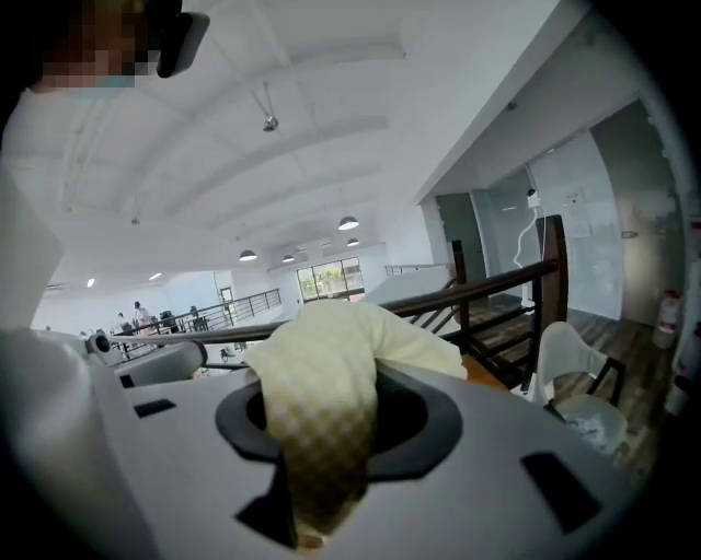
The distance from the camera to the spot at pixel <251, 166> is 2.7 metres.
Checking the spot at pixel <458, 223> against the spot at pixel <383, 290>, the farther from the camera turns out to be the spot at pixel <458, 223>.
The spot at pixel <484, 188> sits 2.7 metres from the camera.
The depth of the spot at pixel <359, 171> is 3.7 metres.
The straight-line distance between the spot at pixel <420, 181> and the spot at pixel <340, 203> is 3.6 metres.
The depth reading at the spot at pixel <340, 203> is 5.3 metres.
